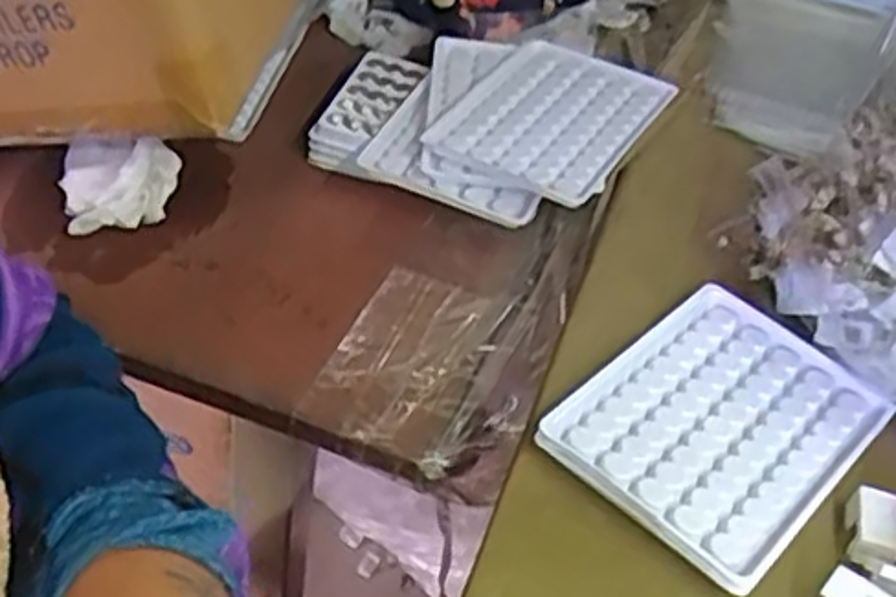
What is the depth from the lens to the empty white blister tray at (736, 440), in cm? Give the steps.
Edges: (620, 352), (819, 507)
Physical size across the view ≈ 9.9 cm
Size in pixels = sqrt((819 - 620)^2 + (507 - 352)^2) = 252 px
Focal length ≈ 1040 px
Distance = focal length * physical size / size in pixels = 1040 * 9.9 / 252 = 40.9 cm
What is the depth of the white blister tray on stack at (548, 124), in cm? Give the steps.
Edges: (422, 142), (676, 87)
Physical size across the view ≈ 13.8 cm
Size in pixels = sqrt((676 - 422)^2 + (142 - 87)^2) = 260 px
Distance = focal length * physical size / size in pixels = 1040 * 13.8 / 260 = 55.2 cm
